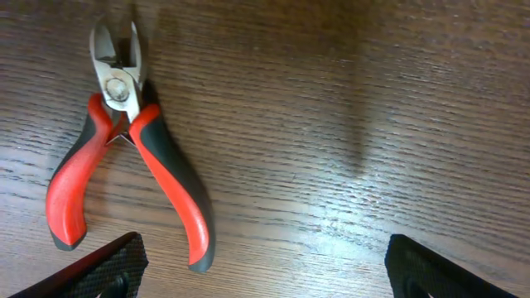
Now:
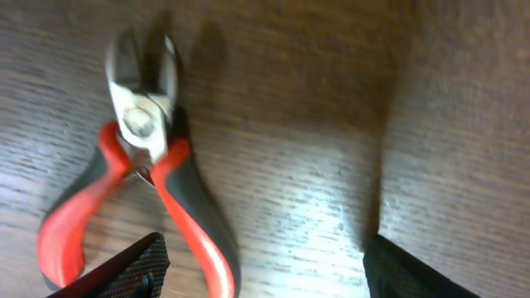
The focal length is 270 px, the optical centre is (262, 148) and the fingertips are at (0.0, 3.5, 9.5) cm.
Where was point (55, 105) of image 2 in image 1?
[54, 87]
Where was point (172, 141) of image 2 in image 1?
[145, 105]
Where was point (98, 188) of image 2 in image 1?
[91, 148]
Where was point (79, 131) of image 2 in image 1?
[74, 107]
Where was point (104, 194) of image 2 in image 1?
[96, 154]
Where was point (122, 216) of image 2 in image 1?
[115, 180]
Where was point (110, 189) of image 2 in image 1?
[99, 150]
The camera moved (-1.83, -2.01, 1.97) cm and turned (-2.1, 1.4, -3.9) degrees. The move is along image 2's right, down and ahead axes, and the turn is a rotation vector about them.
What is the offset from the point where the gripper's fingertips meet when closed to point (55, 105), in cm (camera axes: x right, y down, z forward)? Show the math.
Same point in image 1: (54, 87)
Lens distortion: small
With the camera's turn undone = (54, 87) rotated by (2.1, -1.4, 3.9) degrees = (46, 61)
Shift in y = 61 - 105 = -44 px
Pixels from centre = 61 - 148 = -87 px
Depth = (focal length * move down - pixels from centre * move ahead) / shift = (270 * (-2.01) - (-87) * 1.97) / (-44) = (-542.7 - (-171.39)) / (-44) = -371.31 / (-44) = 8.4 cm
Right of the camera = (x - centre x) * depth / focal length = (55 - 262) * 8.4 / 270 = -6.4 cm
Down from the camera = (y - centre y) * depth / focal length = (105 - 148) * 8.4 / 270 = -1.3 cm
From the fingertips = (right, down, depth) - fingertips = (-6.4, -1.3, 8.4) - (0.0, 3.5, 9.5) = (-6.4, -4.8, -1.1) cm
Between the fingers? no
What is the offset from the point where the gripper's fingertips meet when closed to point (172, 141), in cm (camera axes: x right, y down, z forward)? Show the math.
Same point in image 1: (145, 105)
Lens distortion: small
With the camera's turn undone = (145, 105) rotated by (2.1, -1.4, 3.9) degrees = (140, 86)
Shift in y = 86 - 141 = -55 px
Pixels from centre = 86 - 148 = -62 px
Depth = (focal length * move down - pixels from centre * move ahead) / shift = (270 * (-2.01) - (-62) * 1.97) / (-55) = (-542.7 - (-122.14)) / (-55) = -420.56 / (-55) = 7.6 cm
Right of the camera = (x - centre x) * depth / focal length = (172 - 262) * 7.6 / 270 = -2.5 cm
Down from the camera = (y - centre y) * depth / focal length = (141 - 148) * 7.6 / 270 = -0.2 cm
From the fingertips = (right, down, depth) - fingertips = (-2.5, -0.2, 7.6) - (0.0, 3.5, 9.5) = (-2.5, -3.7, -1.9) cm
Between the fingers? no
